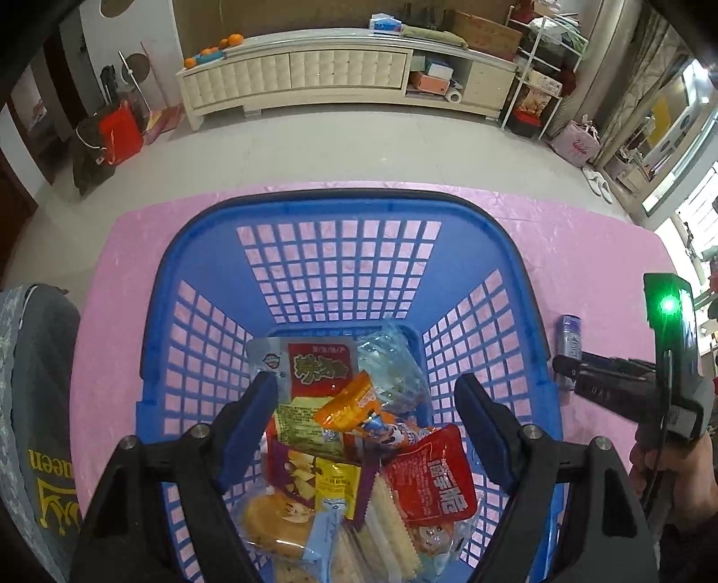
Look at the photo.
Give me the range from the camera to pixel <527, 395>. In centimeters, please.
10.4cm.
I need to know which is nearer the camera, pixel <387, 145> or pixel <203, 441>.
Pixel <203, 441>.
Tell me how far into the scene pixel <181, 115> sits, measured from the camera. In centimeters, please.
111.0cm.
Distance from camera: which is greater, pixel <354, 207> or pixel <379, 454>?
Pixel <379, 454>.
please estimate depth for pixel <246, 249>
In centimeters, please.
14.4cm.
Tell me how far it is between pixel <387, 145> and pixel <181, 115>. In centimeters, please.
130.3cm.
